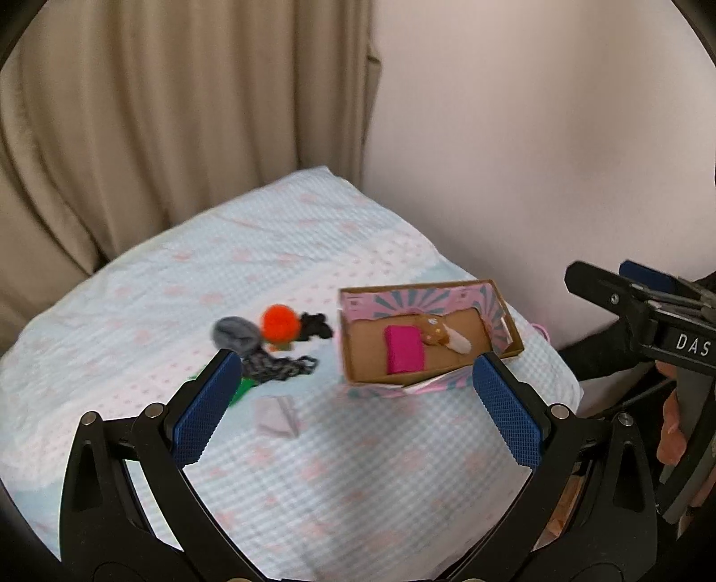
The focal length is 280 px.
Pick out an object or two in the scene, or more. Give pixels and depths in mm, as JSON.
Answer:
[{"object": "magenta pouch", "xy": [404, 349], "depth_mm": 503}, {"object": "brown plush toy", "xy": [436, 334], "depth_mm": 530}, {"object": "grey soft ball", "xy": [235, 332], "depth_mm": 478}, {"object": "light blue checked cover", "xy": [358, 470], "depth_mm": 389}, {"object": "cardboard box", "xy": [363, 354], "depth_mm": 531}, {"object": "orange pom-pom", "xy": [280, 321], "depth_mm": 509}]

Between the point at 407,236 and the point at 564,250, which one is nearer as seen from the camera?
the point at 564,250

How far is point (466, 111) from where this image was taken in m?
0.59

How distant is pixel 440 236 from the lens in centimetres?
90.4

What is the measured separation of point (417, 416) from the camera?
457 mm

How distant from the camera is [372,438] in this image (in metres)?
0.43

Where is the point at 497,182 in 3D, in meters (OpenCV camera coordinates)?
(0.370, -0.249, 0.634)

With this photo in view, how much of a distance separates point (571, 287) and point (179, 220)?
1.04 metres

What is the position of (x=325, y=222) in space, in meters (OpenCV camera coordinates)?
(-0.092, -0.156, 0.779)

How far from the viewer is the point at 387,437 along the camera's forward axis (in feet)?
1.41

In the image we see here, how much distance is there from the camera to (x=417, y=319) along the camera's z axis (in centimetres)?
56.8

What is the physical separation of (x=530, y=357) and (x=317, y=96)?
1026 mm

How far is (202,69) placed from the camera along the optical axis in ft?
1.70

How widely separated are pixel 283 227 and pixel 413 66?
61.8cm

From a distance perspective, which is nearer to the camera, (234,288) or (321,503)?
(321,503)

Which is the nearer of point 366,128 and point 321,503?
point 321,503

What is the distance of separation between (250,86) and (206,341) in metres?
0.73

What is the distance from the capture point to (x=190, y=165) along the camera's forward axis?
71.8 cm
